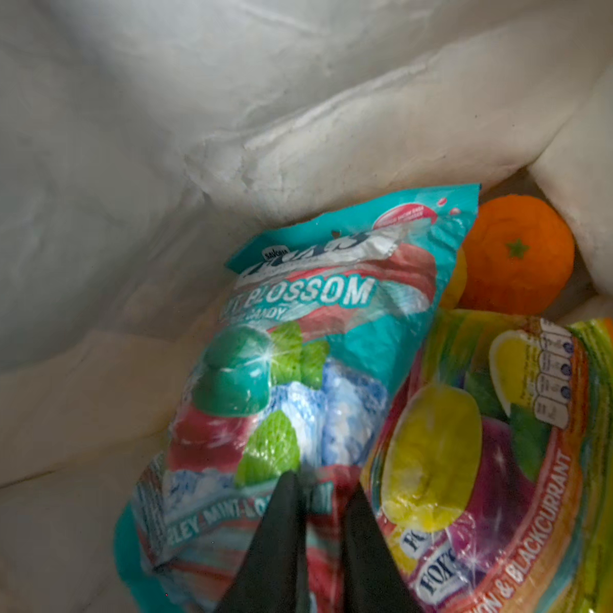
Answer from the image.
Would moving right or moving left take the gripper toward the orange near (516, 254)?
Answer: Right
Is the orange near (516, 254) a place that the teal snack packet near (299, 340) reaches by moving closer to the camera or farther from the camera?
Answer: Farther
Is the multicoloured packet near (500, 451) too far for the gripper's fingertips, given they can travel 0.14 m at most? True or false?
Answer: False
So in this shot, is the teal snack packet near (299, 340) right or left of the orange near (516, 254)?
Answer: Left
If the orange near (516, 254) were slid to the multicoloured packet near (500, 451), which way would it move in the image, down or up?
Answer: Down
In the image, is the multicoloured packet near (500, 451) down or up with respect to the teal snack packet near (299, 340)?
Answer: Down
